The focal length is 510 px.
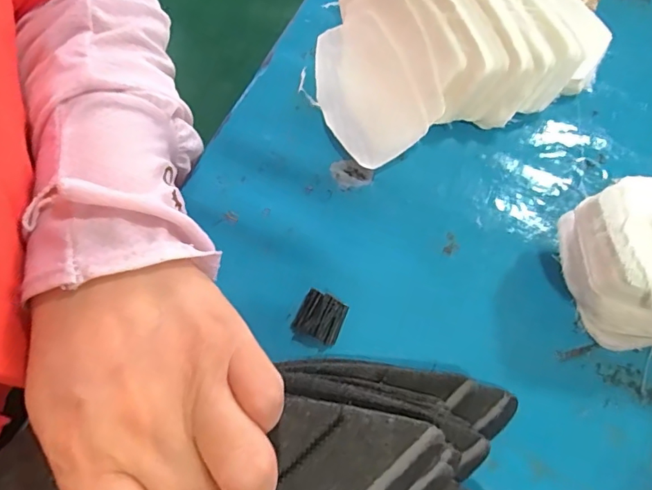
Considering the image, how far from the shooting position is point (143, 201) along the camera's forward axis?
0.20 metres

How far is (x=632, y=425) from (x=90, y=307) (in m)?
0.24

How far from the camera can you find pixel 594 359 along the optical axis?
253mm

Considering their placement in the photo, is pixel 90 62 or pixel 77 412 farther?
pixel 90 62

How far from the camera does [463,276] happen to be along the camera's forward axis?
264 millimetres

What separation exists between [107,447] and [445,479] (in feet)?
0.44

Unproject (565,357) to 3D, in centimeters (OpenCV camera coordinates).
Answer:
(11.7, 5.4, 25.4)

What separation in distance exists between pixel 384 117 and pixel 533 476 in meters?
0.19

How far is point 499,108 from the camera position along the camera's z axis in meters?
0.27

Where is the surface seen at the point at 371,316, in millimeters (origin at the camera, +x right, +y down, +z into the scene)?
(23, 35, 259)

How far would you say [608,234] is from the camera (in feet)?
0.67

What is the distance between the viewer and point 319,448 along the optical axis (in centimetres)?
21.6

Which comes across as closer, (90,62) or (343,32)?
(90,62)

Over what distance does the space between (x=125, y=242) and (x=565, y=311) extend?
0.691ft

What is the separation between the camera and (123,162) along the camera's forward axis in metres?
0.22

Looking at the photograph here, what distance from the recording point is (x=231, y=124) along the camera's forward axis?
0.952 ft

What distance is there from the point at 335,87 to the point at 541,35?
0.11 metres

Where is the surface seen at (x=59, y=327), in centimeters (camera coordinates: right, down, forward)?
(-9.7, 2.9, 18.7)

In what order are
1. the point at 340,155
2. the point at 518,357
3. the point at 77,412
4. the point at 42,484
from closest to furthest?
the point at 77,412
the point at 42,484
the point at 518,357
the point at 340,155

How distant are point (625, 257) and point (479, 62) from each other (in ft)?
0.39

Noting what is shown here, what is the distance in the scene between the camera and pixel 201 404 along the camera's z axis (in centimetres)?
18.2

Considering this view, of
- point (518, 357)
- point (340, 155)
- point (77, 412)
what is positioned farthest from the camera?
point (340, 155)
